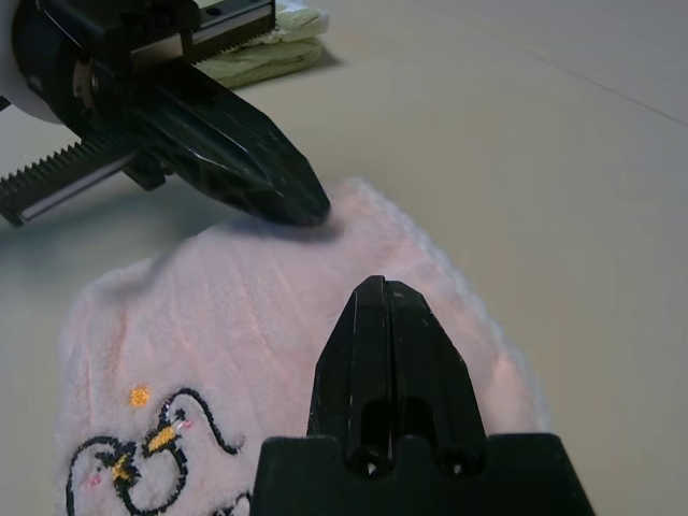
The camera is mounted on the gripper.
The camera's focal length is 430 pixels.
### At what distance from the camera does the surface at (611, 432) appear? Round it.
0.15 meters

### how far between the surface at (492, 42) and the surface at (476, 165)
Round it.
0.24 meters

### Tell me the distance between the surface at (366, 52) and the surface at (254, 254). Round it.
0.34 meters

